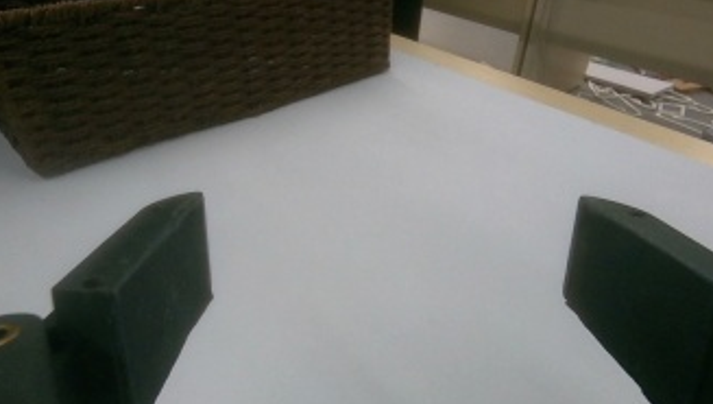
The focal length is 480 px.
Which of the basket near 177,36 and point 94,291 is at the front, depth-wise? Point 94,291.
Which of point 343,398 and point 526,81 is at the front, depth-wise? Point 343,398.
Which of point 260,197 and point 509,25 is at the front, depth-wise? Point 260,197.
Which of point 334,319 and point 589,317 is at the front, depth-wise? Point 589,317.
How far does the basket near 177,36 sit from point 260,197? 0.150 meters.
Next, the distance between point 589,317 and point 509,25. 1.947 meters.
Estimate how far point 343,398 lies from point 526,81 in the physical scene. 0.492 meters.
